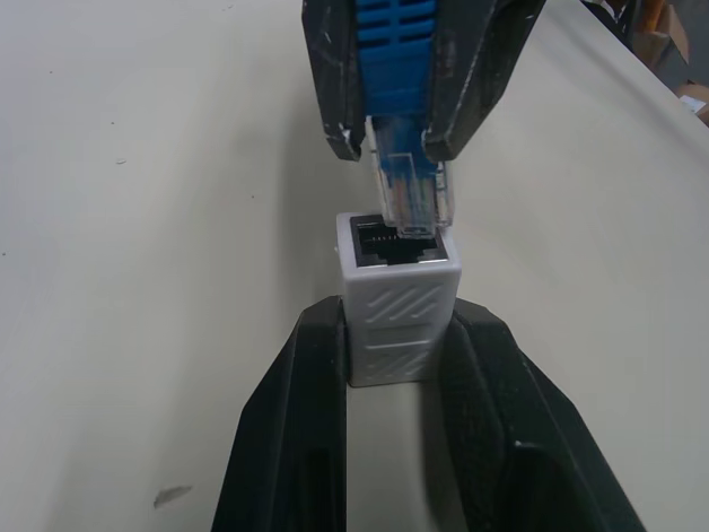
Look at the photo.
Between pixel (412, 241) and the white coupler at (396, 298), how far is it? 1.0 centimetres.
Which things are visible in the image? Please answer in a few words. Black gripper fingers, blue cable plug, white coupler, pale tabletop.
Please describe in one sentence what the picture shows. Black gripper fingers at the top hold a blue cable's clear plug just above the open socket of a white coupler, which is held by another pair of black gripper fingers over a pale surface.
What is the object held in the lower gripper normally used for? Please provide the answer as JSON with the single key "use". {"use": "joining network cables by their plugs"}
